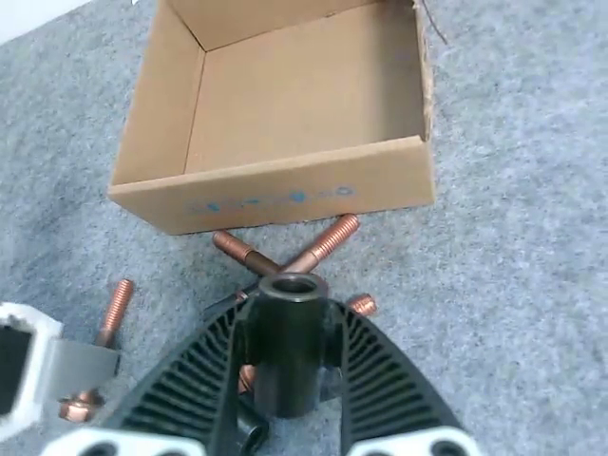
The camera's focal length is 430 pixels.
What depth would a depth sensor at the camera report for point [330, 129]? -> Roughly 24.4 centimetres.
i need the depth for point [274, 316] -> 11.2 centimetres or so.
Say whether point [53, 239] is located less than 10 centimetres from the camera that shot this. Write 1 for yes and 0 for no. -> 0
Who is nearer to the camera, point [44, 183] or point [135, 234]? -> point [135, 234]
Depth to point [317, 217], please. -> Estimated at 21.8 centimetres.
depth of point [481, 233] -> I'd estimate 19.3 centimetres.
